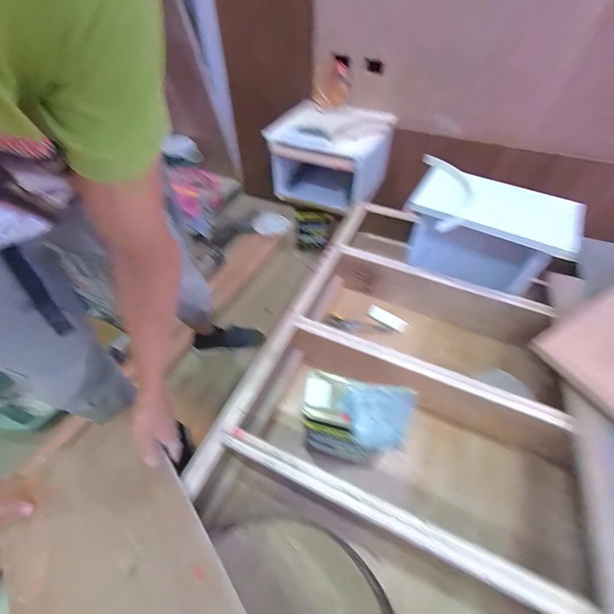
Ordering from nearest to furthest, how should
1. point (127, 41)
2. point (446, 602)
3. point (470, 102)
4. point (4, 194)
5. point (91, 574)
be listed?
point (127, 41)
point (4, 194)
point (91, 574)
point (446, 602)
point (470, 102)

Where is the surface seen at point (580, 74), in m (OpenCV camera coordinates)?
(0.967, -0.822, 1.091)

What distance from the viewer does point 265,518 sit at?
0.632 m

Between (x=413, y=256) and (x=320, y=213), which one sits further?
(x=320, y=213)

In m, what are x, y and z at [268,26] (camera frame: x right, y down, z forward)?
(-0.159, -1.159, 1.274)

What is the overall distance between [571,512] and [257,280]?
49.52 inches

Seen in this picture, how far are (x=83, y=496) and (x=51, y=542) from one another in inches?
2.56

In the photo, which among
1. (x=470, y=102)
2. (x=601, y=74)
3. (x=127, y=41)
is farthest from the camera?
(x=470, y=102)

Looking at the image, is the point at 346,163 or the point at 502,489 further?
the point at 346,163

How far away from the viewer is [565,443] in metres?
0.618

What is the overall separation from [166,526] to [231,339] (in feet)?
2.167

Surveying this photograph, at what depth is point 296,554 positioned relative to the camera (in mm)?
603

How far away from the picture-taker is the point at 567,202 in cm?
77.4

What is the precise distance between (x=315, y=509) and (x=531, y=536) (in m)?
0.429

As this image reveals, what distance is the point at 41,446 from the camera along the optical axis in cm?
95.2

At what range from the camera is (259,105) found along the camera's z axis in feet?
5.035

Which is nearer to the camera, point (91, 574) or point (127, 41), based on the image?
point (127, 41)

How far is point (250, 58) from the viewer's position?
1404 millimetres

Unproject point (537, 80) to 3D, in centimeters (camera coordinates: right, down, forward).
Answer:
(89.5, -87.6, 119.5)

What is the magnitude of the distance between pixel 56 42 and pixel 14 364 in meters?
0.539

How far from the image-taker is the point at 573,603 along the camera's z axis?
1.460 feet

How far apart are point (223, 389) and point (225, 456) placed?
1.487ft

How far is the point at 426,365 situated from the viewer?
2.276 feet
